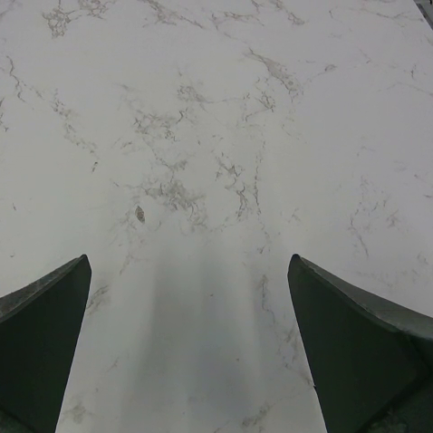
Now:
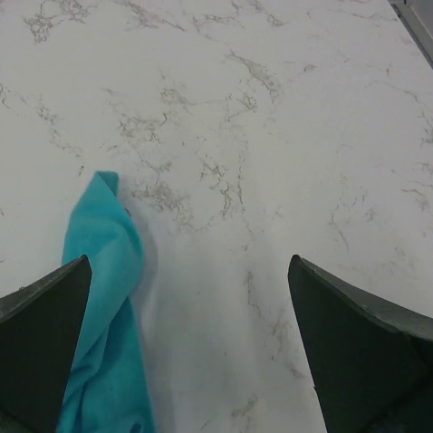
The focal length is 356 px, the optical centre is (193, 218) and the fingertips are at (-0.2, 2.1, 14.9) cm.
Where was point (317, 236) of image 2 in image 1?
[335, 241]
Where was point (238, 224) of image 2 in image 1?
[254, 225]
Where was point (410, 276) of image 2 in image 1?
out of view
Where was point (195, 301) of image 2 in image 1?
[207, 304]
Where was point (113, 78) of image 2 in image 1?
[130, 74]
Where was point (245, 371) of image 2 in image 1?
[258, 379]
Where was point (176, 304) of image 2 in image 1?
[187, 307]
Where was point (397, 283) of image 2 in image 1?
[418, 292]
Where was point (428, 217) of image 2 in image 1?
out of view
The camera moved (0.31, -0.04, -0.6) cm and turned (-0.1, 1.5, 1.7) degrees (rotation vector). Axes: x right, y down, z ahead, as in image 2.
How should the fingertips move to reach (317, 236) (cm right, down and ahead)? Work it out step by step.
Match in image 1: (335, 241)
Lens distortion: small
Without the rotation = (335, 241) rotated by (0.1, -1.5, -1.7) degrees = (325, 236)
Parallax in x = 325 - 317 = 8 px, too small to triangulate
Depth ≈ 23.6 cm
Right of the camera = (x - centre x) × depth / focal length = (317 - 193) × 23.6 / 356 = 8.2 cm
Down from the camera = (y - centre y) × depth / focal length = (236 - 218) × 23.6 / 356 = 1.2 cm
From the fingertips = (right, down, depth) - fingertips = (8.2, 1.2, 23.6) - (-0.2, 2.1, 14.9) = (8.4, -0.9, 8.7) cm
Between the fingers? no
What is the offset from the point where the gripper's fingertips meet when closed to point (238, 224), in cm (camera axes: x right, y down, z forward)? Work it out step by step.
Match in image 1: (254, 225)
Lens distortion: small
Without the rotation = (254, 225) rotated by (0.1, -1.5, -1.7) degrees = (245, 223)
Parallax in x = 245 - 238 = 7 px, too small to triangulate
Depth ≈ 24.1 cm
Right of the camera = (x - centre x) × depth / focal length = (238 - 193) × 24.1 / 356 = 3.0 cm
Down from the camera = (y - centre y) × depth / focal length = (224 - 218) × 24.1 / 356 = 0.4 cm
From the fingertips = (right, down, depth) - fingertips = (3.0, 0.4, 24.1) - (-0.2, 2.1, 14.9) = (3.2, -1.7, 9.2) cm
Between the fingers? no
